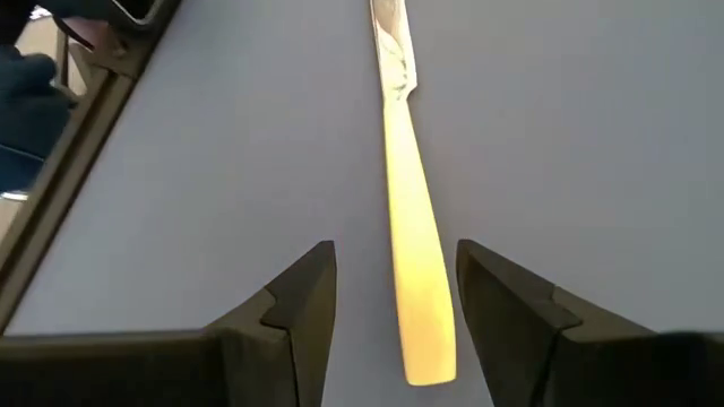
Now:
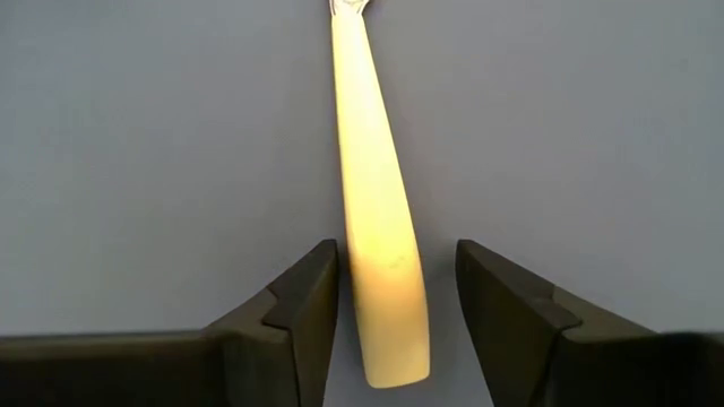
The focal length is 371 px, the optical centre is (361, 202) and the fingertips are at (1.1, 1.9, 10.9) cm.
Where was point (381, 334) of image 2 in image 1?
[414, 335]
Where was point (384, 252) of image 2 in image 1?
[417, 264]
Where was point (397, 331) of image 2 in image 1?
[428, 333]
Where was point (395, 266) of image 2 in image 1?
[425, 275]
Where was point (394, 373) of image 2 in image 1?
[428, 372]
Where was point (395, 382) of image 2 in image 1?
[430, 380]
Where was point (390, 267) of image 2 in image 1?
[421, 276]
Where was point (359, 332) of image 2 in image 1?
[400, 334]
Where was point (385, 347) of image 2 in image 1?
[417, 348]
